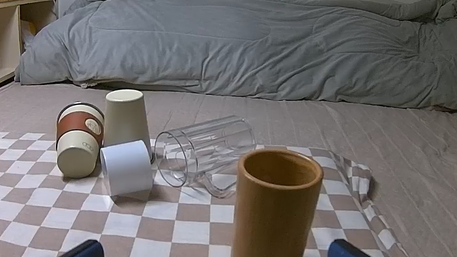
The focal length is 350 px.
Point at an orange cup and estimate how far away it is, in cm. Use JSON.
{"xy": [274, 222], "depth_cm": 26.5}
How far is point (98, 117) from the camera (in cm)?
51.4
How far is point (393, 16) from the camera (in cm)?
129.4
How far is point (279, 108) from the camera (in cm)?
102.1
